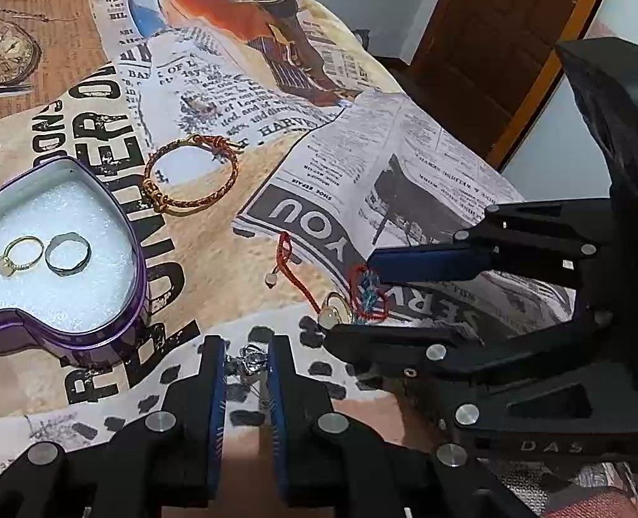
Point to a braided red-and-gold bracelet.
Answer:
(190,179)

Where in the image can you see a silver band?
[68, 253]

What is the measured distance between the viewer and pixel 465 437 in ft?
0.314

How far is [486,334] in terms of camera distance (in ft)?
0.572

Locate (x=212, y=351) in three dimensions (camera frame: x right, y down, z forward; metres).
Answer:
(-0.030, 0.027, 0.107)

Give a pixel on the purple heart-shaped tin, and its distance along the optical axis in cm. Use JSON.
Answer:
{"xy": [136, 280], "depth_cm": 14.2}

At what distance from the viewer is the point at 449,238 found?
0.243 metres

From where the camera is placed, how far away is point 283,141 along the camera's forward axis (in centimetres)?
22.5

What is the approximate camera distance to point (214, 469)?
71 mm

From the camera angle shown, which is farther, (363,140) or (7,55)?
(7,55)

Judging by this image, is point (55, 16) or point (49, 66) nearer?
point (49, 66)

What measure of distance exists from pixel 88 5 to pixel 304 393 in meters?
0.672

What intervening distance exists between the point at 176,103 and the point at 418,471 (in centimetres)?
27.8

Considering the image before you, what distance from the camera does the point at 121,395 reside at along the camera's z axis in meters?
0.138

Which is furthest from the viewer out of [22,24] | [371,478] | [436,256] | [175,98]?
[22,24]

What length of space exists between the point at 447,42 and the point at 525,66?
48.2cm

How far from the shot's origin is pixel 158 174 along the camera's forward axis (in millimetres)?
212

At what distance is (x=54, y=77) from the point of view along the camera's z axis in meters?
0.337

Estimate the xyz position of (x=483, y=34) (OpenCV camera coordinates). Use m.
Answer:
(0.890, -1.111, 1.604)

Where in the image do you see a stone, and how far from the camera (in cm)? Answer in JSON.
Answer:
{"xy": [21, 255], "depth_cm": 13.5}

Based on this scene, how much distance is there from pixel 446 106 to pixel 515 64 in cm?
49.2
